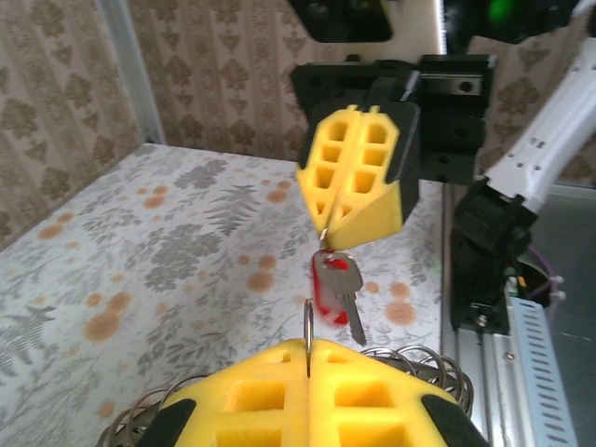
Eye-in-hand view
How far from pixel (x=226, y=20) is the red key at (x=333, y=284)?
71.8 centimetres
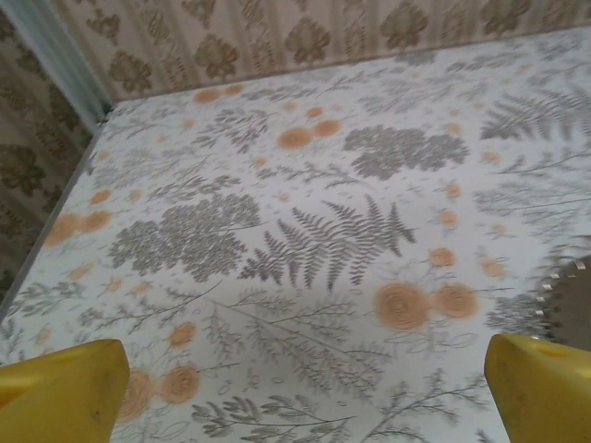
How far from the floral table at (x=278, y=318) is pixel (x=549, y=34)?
53.2 centimetres
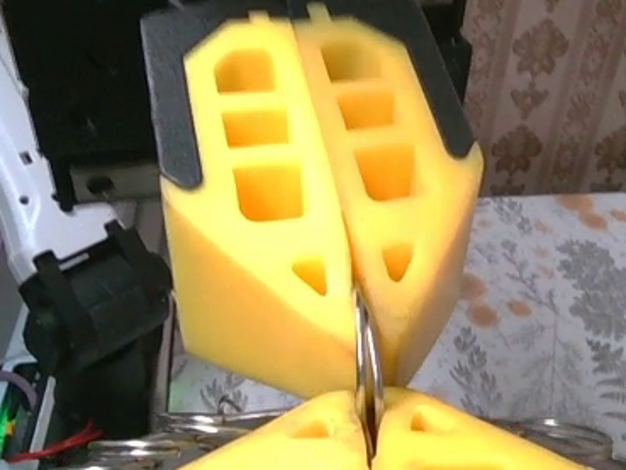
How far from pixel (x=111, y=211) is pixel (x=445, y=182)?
38.2 centimetres
